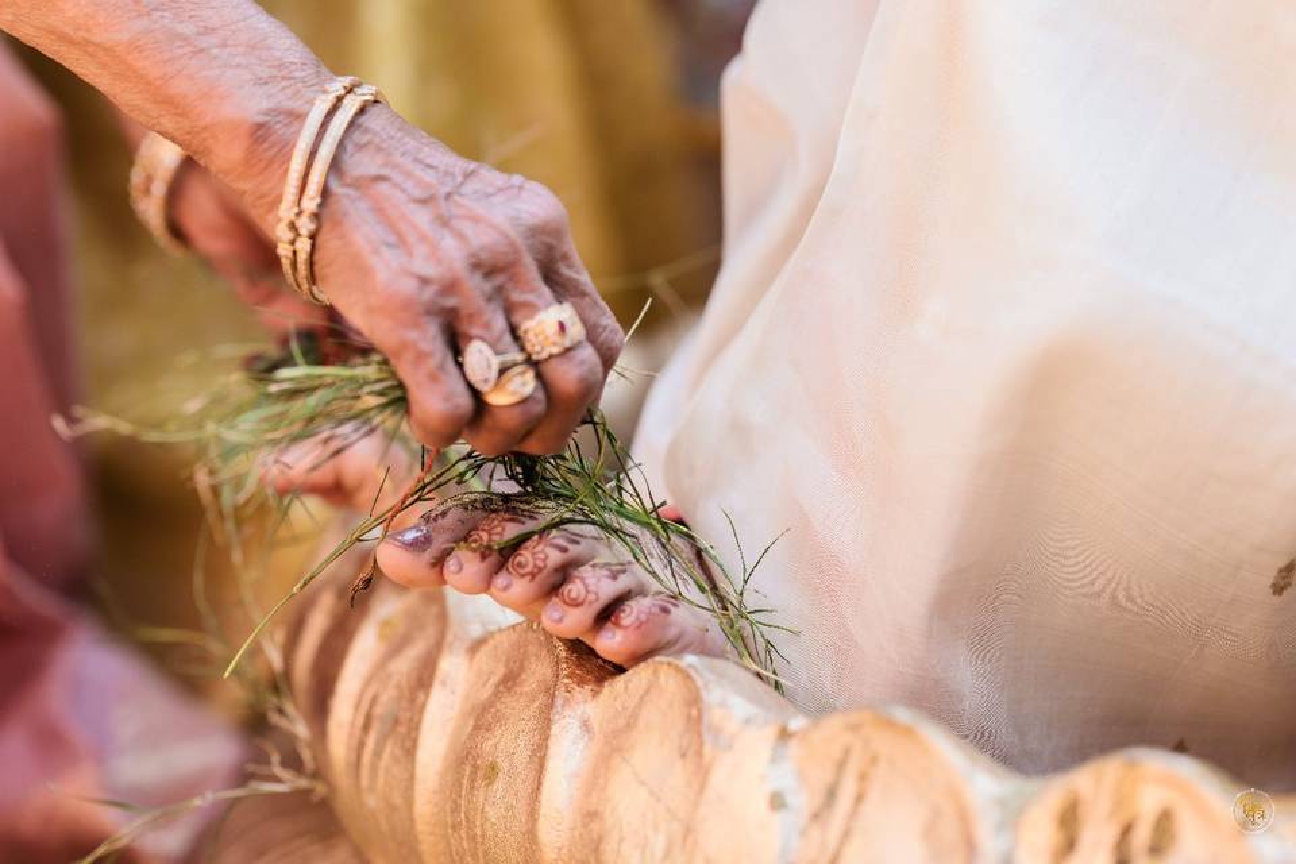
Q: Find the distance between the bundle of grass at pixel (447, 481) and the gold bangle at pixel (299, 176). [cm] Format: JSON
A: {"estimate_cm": 10.7}
